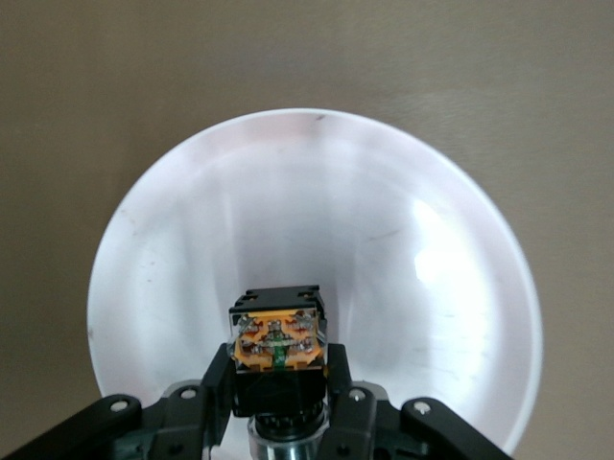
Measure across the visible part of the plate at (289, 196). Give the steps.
True size ≈ 17.5 cm
Edge pixels: (101, 240), (535, 296)
Apparent size = √((535 − 101)² + (296 − 240)²) = 438 px
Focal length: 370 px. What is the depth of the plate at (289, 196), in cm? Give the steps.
Distance from the camera = focal length × true size ÷ apparent size = 370 × 17.5 ÷ 438 = 14.8 cm
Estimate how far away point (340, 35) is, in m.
0.152
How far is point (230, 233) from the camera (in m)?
0.166
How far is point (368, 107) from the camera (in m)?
0.154
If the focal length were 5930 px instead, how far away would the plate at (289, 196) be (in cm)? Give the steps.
Distance from the camera = focal length × true size ÷ apparent size = 5930 × 17.5 ÷ 438 = 236.9 cm
